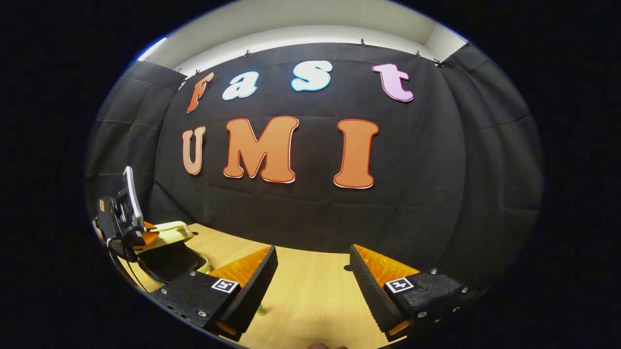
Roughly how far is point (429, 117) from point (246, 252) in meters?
1.04

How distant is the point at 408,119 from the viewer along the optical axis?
1.572ft

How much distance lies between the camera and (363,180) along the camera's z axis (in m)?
0.56

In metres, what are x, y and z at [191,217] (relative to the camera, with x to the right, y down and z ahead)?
(-0.737, 0.199, 0.785)

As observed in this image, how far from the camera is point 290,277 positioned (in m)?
0.51

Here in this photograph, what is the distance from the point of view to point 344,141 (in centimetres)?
54.0

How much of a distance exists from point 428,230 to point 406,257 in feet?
0.60

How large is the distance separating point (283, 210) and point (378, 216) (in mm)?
387

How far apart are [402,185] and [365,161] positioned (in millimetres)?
183

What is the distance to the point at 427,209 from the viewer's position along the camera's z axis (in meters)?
0.54

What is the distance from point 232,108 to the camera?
0.60 m

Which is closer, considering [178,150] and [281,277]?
[281,277]

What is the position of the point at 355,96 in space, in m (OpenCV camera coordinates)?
(0.179, -0.406, 0.499)

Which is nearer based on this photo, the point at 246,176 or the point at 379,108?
the point at 379,108

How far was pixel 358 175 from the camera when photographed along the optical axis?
0.56m

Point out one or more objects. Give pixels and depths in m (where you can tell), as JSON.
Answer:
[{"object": "wooden table", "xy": [310, 300], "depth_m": 0.377}, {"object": "suitcase", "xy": [170, 259]}]

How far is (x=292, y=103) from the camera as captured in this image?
54.6cm

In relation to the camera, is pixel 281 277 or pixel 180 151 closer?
pixel 281 277
